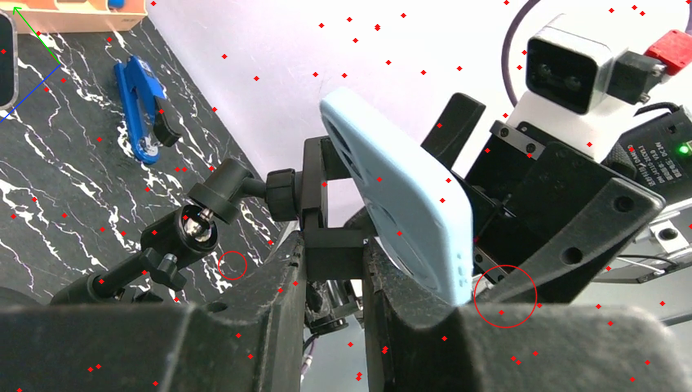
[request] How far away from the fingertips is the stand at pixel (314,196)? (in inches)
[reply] ~0.9 inches
